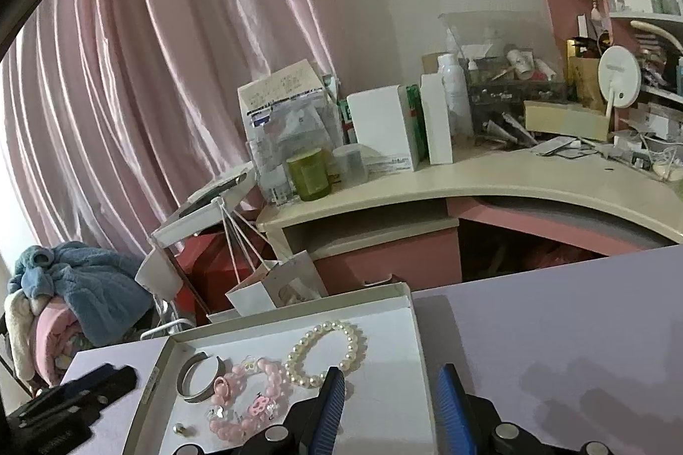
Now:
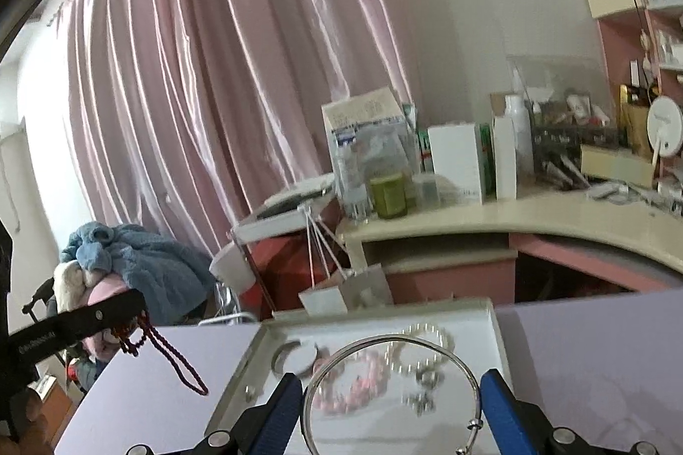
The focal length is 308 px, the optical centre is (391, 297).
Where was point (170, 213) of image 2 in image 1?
[106, 224]
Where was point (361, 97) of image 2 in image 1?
[278, 73]
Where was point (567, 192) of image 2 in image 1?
[512, 151]
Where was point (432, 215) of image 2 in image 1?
[358, 190]
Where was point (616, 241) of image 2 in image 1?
[571, 199]
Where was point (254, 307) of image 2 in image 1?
[189, 312]
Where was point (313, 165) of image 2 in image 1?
[237, 152]
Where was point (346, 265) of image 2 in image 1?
[270, 256]
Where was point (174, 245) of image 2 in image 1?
[113, 257]
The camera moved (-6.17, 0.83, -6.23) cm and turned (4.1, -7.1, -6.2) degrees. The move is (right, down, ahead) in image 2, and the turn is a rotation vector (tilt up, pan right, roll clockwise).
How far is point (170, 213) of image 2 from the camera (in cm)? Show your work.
In image 1: (106, 224)
Lens distortion: too large to triangulate
Depth by eye: about 103.6 cm
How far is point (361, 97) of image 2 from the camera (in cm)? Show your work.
In image 1: (278, 73)
Lens distortion: too large to triangulate
Depth by eye: about 67.6 cm
